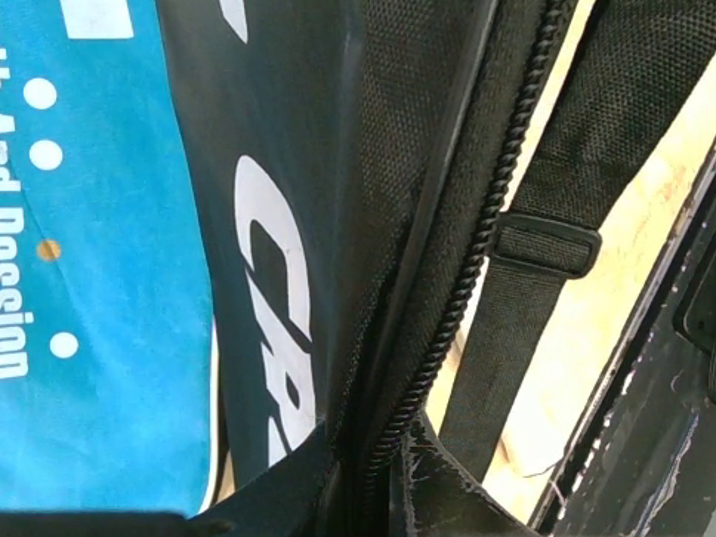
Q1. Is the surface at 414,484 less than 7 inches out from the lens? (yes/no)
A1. Yes

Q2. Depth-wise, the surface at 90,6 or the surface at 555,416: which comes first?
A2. Pretty sure it's the surface at 90,6.

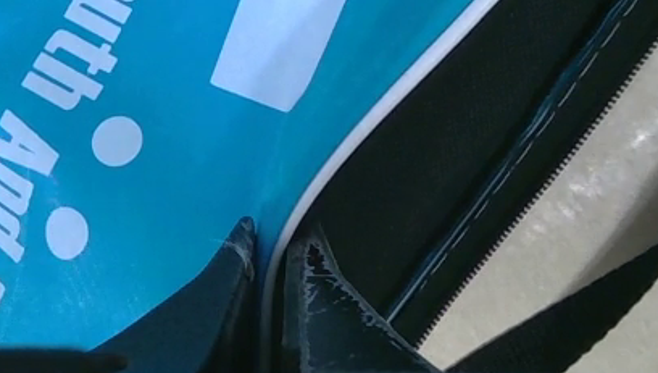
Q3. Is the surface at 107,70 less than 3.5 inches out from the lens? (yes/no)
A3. No

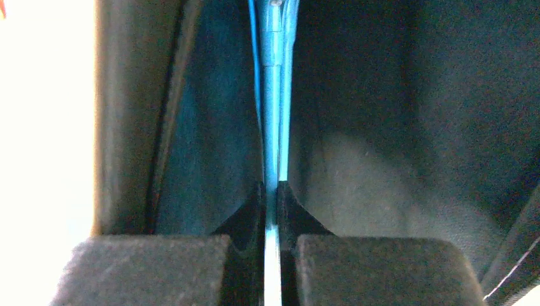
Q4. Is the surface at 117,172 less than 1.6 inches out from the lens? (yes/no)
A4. No

